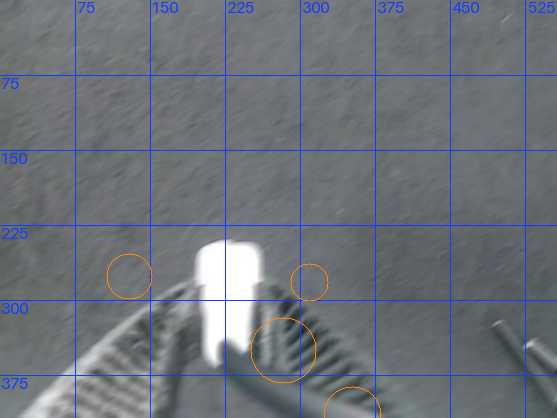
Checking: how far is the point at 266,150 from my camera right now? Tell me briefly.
Depth: 217 millimetres.
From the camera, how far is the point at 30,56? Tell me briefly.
210 millimetres.
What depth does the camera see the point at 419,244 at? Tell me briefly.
I'd say 223 millimetres.
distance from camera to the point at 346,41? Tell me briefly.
Looks like 222 millimetres.
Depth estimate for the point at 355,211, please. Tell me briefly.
The depth is 220 millimetres.
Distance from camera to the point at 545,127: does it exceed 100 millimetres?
Yep
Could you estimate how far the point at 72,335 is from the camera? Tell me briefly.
Depth: 207 millimetres.
